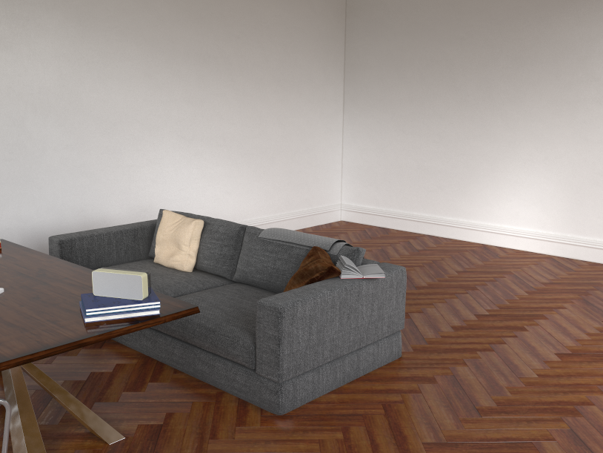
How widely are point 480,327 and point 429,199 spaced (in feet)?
11.8

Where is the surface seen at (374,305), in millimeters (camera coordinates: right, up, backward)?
(467, -509, -4214)

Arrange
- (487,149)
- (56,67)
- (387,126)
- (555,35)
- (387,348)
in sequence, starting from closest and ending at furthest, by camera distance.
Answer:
(387,348) < (56,67) < (555,35) < (487,149) < (387,126)

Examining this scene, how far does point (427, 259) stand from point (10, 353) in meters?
5.37

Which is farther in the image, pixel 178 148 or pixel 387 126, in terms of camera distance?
pixel 387 126

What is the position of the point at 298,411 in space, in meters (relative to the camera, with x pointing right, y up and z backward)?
(-0.02, -1.06, -3.73)

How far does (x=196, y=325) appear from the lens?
4.10 metres

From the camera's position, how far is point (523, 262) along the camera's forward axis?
7240 mm

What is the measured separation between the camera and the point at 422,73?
27.5 ft

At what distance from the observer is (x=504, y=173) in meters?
7.83

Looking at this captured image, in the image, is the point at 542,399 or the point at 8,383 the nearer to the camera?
the point at 8,383

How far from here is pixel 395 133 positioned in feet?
28.8

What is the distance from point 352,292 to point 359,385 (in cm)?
60

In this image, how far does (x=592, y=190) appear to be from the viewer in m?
7.20

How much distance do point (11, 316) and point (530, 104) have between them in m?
6.24

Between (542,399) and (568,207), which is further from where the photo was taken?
(568,207)

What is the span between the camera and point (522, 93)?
7.57 metres

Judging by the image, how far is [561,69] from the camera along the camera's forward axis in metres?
7.26

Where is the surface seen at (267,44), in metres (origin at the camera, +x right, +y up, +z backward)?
(-0.42, 2.19, -8.04)

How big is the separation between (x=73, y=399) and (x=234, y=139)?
482 cm

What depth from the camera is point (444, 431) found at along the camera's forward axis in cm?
353

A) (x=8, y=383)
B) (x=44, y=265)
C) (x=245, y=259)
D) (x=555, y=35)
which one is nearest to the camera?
(x=8, y=383)

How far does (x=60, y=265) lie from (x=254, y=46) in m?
4.71
